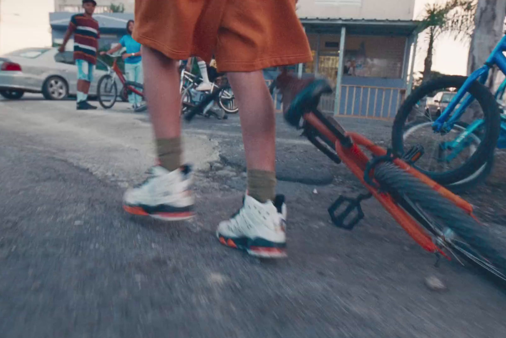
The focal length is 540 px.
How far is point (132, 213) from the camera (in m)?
1.329
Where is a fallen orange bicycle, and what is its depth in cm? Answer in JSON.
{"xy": [409, 200], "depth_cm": 127.0}
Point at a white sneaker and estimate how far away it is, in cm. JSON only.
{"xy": [162, 195], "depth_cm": 128.3}
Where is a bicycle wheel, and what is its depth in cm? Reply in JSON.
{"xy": [464, 236], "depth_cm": 113.7}
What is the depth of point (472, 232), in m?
1.126
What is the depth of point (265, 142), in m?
1.267
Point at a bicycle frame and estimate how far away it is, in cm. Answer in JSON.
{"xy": [359, 166], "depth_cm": 141.6}
